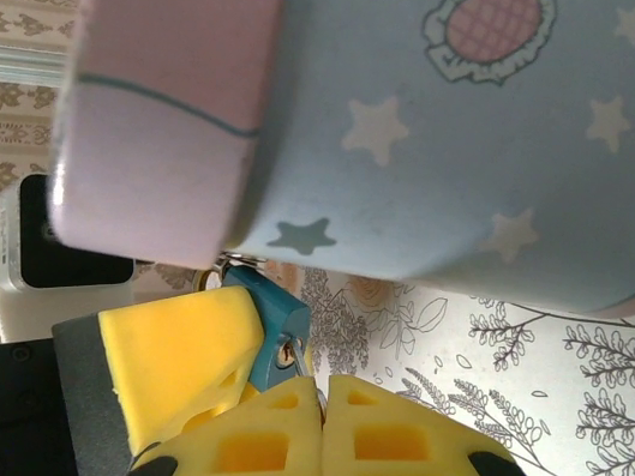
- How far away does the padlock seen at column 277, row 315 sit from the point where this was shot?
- 107 mm.
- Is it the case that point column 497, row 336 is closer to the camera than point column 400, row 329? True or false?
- True.
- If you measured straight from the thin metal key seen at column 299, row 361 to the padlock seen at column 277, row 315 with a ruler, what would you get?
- 17 mm.
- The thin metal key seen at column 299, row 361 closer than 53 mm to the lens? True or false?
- False.
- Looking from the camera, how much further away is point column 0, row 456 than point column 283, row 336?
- 22 mm.
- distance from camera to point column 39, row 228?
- 161 mm.
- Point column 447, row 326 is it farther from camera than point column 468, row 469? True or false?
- True.
